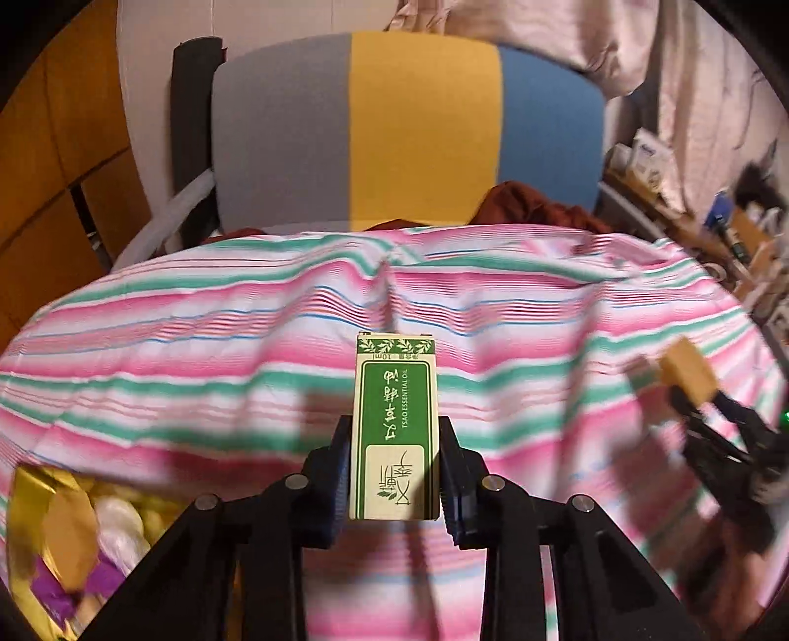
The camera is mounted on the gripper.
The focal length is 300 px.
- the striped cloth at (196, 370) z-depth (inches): 8.3
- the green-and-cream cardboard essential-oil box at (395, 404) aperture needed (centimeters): 3.0
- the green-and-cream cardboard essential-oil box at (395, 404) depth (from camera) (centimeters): 10.8
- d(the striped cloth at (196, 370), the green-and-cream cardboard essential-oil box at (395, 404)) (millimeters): 193
